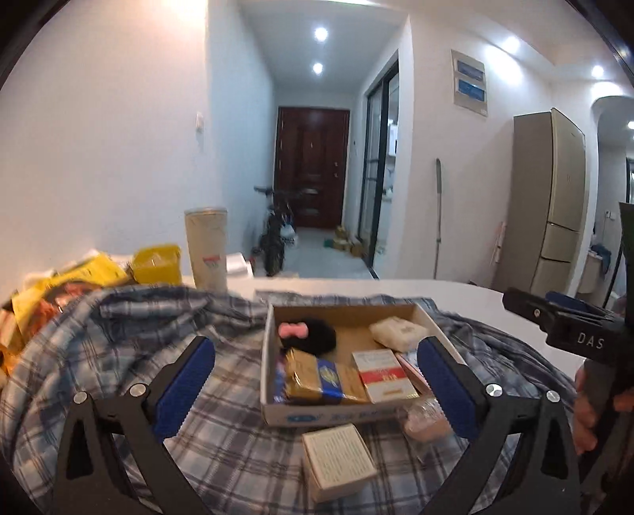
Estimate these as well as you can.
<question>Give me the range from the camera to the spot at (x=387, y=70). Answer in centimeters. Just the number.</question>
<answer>172.2</answer>
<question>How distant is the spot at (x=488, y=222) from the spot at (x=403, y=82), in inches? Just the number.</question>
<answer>48.5</answer>
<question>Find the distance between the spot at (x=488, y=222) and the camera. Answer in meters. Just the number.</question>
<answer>1.511</answer>
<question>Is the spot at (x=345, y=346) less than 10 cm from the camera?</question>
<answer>No</answer>
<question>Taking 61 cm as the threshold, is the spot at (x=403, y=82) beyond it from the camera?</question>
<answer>Yes</answer>
